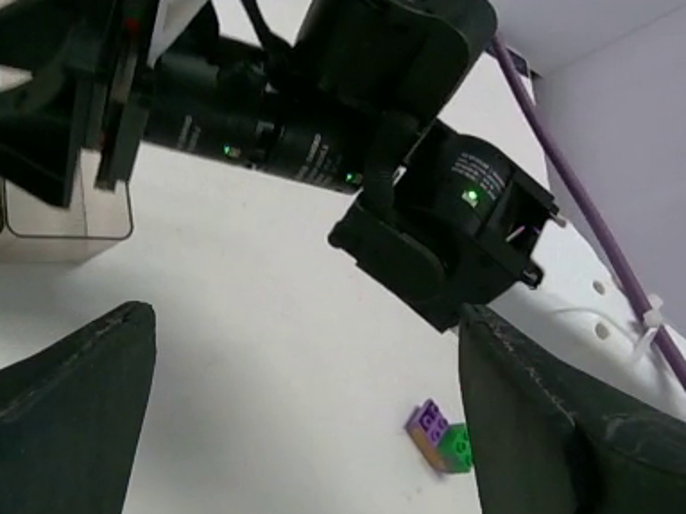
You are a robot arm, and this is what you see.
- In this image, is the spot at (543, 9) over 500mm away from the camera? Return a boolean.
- True
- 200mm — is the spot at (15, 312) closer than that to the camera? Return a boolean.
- False
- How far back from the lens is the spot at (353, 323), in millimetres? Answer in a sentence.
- Along the camera's viewing axis, the spot at (353, 323) is 638mm out.
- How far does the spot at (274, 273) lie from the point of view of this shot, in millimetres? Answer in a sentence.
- In this image, the depth of the spot at (274, 273) is roughly 590mm.
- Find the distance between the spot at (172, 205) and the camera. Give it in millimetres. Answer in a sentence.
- Measured from the camera, the spot at (172, 205) is 538mm away.
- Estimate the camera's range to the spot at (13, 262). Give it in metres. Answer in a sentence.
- The spot at (13, 262) has a depth from the camera of 0.442m.
